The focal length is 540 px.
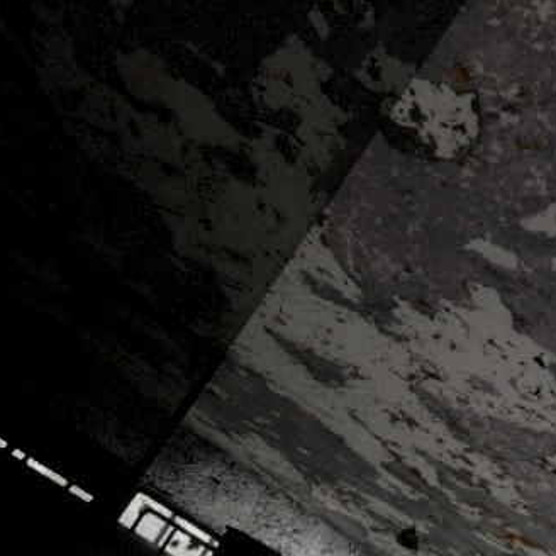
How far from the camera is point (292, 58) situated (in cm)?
413

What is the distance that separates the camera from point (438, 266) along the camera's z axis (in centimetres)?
481

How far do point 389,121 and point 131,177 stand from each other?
11.7ft

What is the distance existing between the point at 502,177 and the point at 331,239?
192cm

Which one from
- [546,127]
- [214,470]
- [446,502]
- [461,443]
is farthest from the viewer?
[214,470]

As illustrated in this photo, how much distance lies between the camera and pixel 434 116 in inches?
149

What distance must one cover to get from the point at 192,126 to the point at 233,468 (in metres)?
12.4

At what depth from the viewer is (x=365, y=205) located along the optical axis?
15.7 feet

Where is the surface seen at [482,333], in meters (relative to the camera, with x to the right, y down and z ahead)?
(2.00, 0.55, 5.12)

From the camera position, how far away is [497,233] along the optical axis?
4.17 m

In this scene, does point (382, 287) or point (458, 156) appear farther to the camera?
point (382, 287)

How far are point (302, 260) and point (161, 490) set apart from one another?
11.4 meters

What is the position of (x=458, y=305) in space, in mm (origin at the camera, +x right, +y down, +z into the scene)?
(1723, 276, 5033)

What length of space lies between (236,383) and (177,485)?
21.4ft

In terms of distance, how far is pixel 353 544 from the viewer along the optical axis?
15.5m

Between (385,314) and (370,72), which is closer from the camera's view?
(370,72)

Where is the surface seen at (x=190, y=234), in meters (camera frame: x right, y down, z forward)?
(-1.03, -0.48, 6.85)

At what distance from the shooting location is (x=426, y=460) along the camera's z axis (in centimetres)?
809

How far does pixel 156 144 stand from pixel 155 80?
0.82m

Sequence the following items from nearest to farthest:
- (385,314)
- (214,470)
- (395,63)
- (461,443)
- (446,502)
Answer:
(395,63) < (385,314) < (461,443) < (446,502) < (214,470)

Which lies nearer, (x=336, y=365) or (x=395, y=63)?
(x=395, y=63)

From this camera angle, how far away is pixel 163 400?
14.3 m

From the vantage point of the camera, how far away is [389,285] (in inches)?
213
